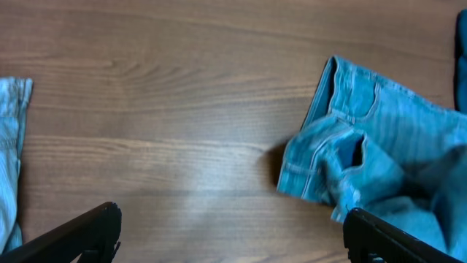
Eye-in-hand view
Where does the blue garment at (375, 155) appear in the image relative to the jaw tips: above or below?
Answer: The blue garment at (375, 155) appears above the jaw tips in the image.
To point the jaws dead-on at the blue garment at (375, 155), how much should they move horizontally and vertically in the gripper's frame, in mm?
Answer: To line the gripper up with the blue garment at (375, 155) in its own frame, it should move 198 millimeters right and 104 millimeters down.
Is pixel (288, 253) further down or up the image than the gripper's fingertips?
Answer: In the image, pixel (288, 253) appears further down.
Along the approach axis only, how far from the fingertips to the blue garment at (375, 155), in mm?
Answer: Around 212 millimeters forward.
